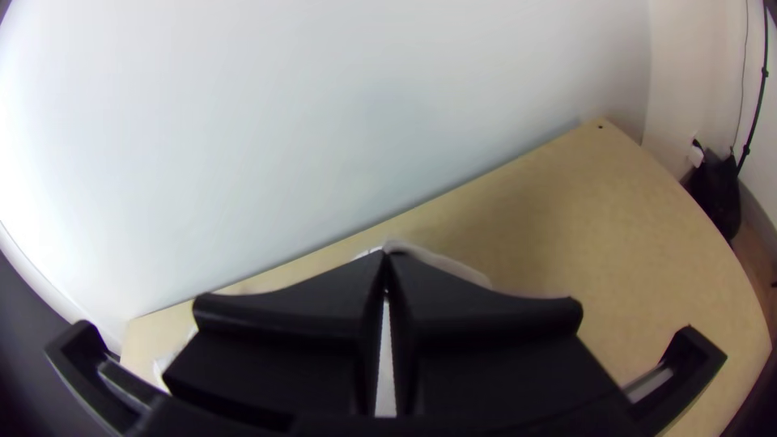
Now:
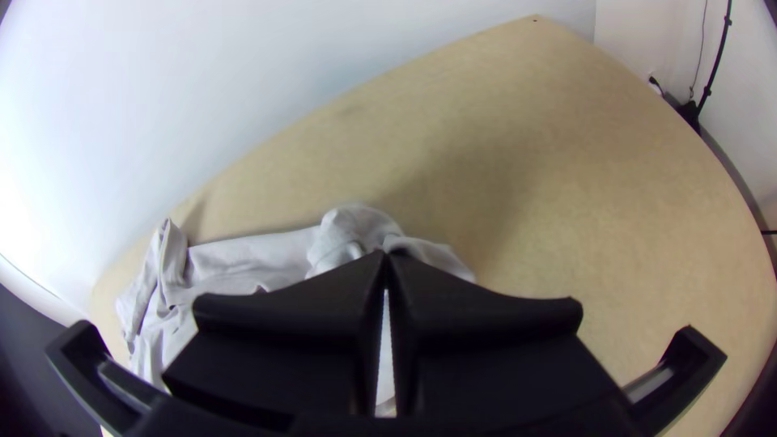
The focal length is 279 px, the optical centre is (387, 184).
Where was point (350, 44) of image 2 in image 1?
[419, 153]
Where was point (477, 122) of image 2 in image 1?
[542, 263]
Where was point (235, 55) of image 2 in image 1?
[299, 159]
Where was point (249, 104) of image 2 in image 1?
[313, 206]
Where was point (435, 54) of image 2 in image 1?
[504, 170]
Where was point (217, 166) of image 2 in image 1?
[275, 254]
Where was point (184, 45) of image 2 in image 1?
[243, 142]
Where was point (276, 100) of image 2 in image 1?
[341, 204]
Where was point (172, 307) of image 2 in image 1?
hidden
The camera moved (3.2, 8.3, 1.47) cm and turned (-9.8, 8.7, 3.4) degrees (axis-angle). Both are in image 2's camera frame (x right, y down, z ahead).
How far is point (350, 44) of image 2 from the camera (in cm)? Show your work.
Same point in image 1: (419, 153)
Lens distortion: too large to triangulate
Depth by eye: about 32.6 cm
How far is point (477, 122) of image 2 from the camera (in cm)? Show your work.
Same point in image 1: (542, 263)
Lens distortion: too large to triangulate
Depth by eye: about 24.2 cm
